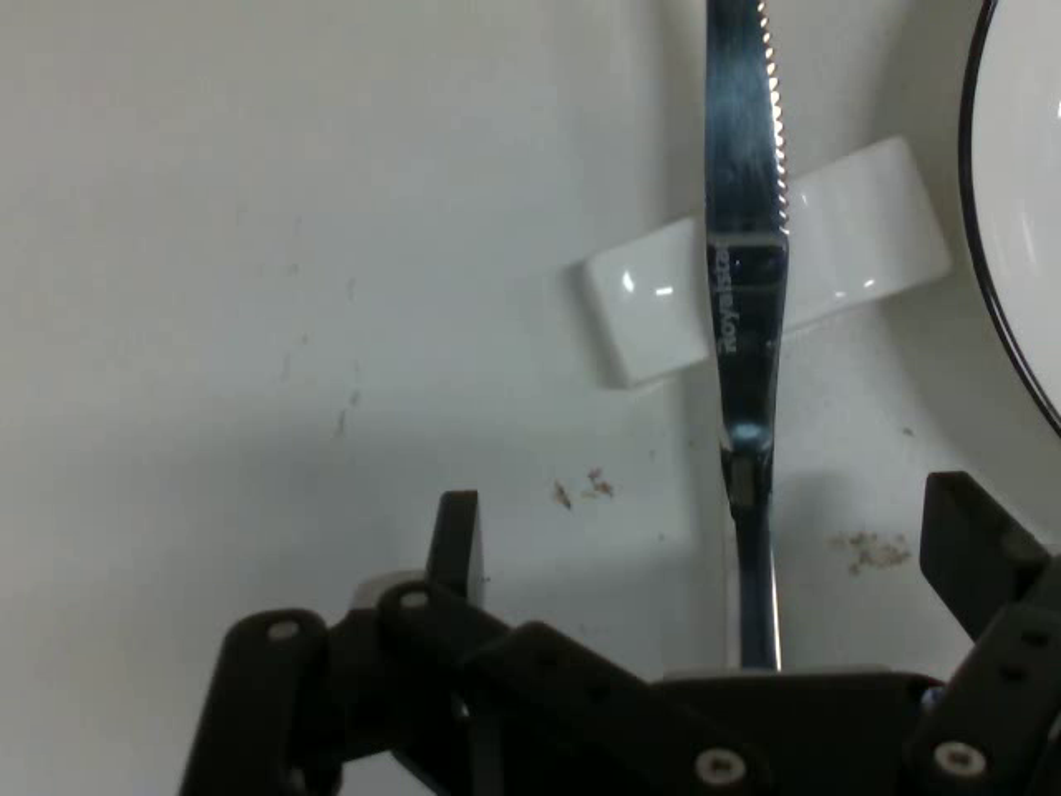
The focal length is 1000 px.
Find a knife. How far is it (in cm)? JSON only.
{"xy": [743, 314], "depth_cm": 21.6}
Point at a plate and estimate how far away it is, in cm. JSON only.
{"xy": [1015, 199], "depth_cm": 20.2}
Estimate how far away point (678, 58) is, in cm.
23.0
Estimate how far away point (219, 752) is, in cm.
10.5
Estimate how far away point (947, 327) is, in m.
0.225
